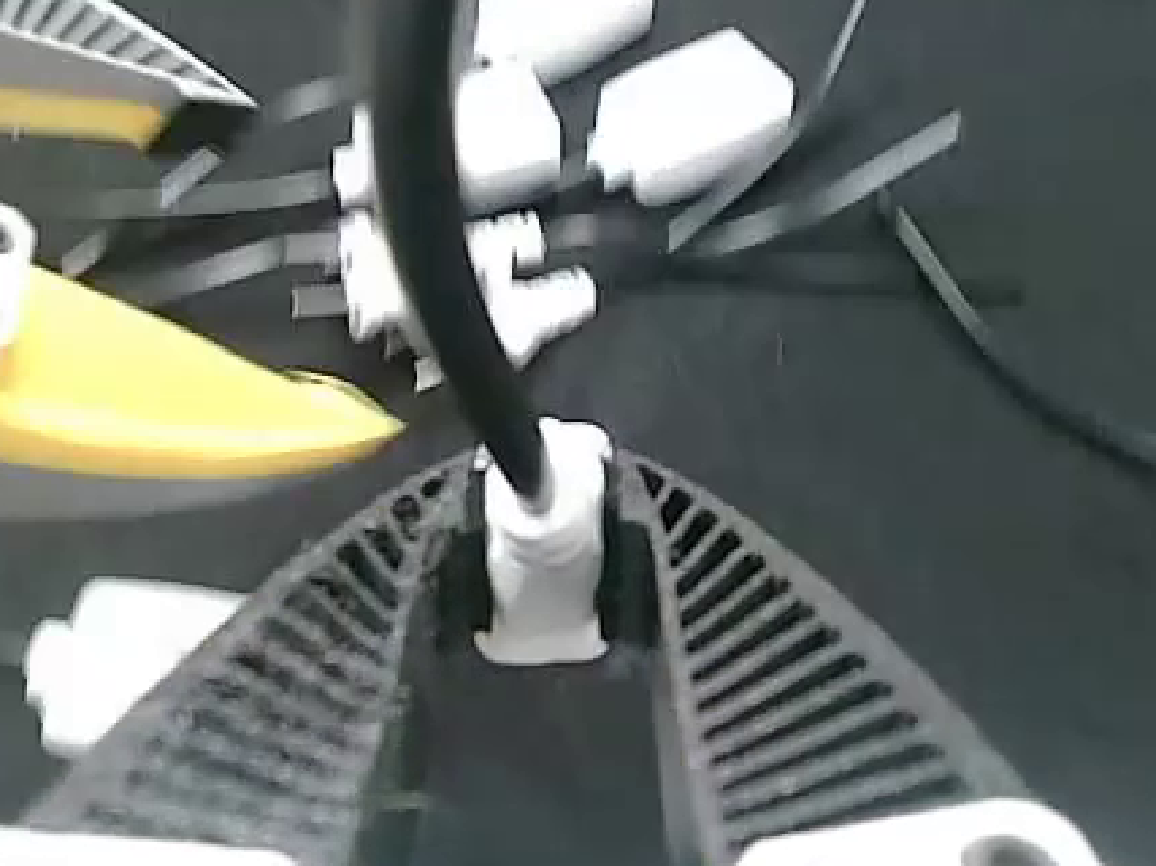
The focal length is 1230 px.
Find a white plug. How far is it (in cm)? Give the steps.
Position in the image: (540, 575)
Opposite edges: (484, 542), (603, 545)
Size in the image = sqrt((603 - 484)**2 + (545 - 542)**2) = 119 px
Actual size ~ 1.2 cm
Depth = focal length * actual size / size in the image = 1230 * 1.2 / 119 = 12.4 cm
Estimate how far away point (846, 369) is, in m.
0.286
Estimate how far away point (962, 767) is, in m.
0.083
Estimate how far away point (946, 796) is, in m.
0.082
